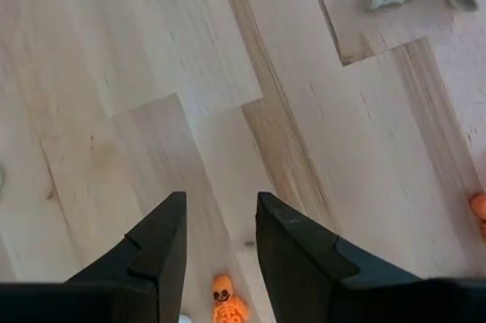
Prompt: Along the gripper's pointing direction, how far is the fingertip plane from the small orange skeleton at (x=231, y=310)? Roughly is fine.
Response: 0.05 m.

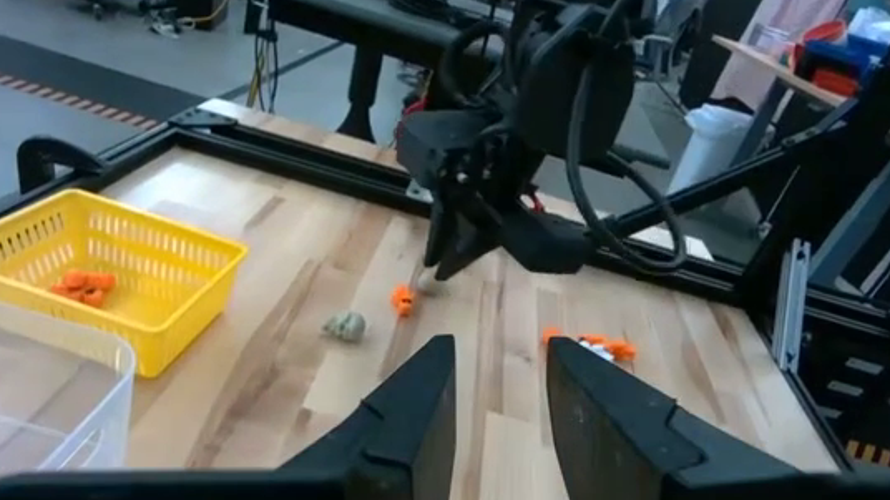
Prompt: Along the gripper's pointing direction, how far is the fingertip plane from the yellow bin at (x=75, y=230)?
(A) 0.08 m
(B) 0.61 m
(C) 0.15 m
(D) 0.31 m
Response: D

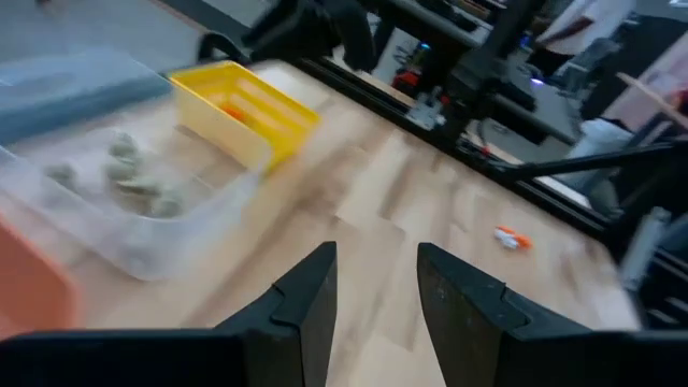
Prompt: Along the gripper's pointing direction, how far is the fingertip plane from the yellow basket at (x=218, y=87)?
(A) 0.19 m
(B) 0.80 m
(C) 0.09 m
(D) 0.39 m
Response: D

